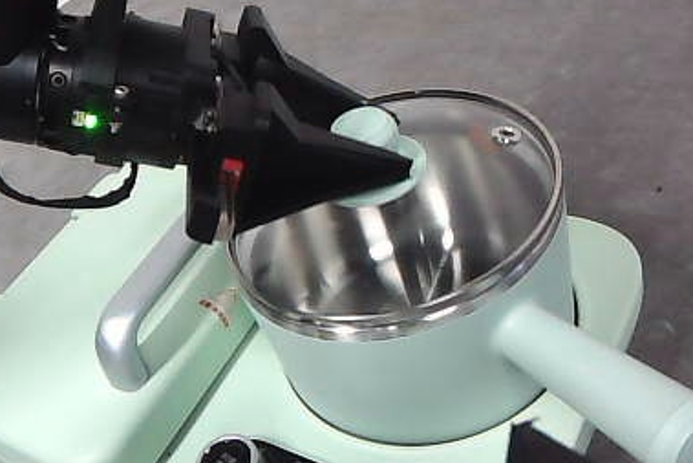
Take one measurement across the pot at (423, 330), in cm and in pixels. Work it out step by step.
True size: about 13.6 cm
Edge pixels: (317, 413), (568, 262)
Size in pixels = sqrt((568 - 317)^2 + (413 - 262)^2) = 293 px
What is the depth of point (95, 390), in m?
0.44
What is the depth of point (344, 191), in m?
0.35
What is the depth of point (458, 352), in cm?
34.4
